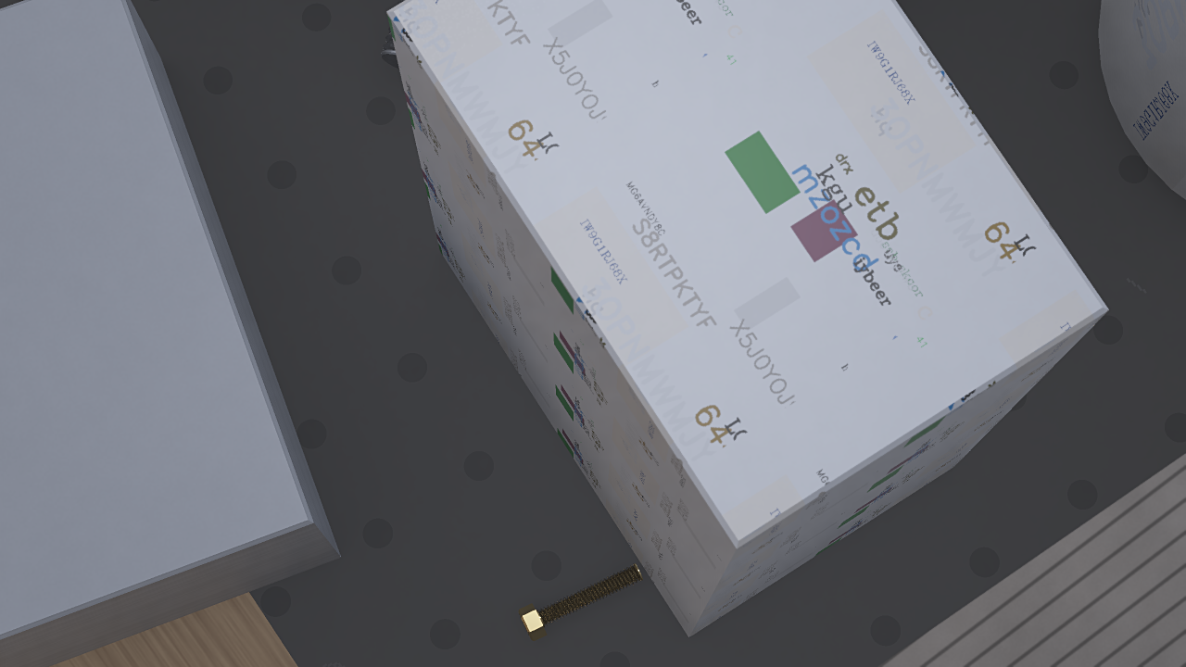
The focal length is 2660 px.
Operator: Distance of the bolt near column 575, row 601 from the lens?
Robot: 21 in
Operator: Depth check: is the spot at pixel column 1144, row 547 in front of the box near column 735, row 260 from the camera's point of view? Reply YES or NO.
Robot: NO
Operator: Determine whether the spot at pixel column 496, row 261 is located at a distance greater than 8 in from the camera. Reply YES or NO.
Robot: YES
Operator: If you measured straight from the box near column 735, row 260 to the bolt near column 575, row 601 with a ruler, what would you get?
Robot: 6 in
Operator: How far off is the spot at pixel column 873, row 383 from the spot at pixel column 528, row 376?
Robot: 6 in
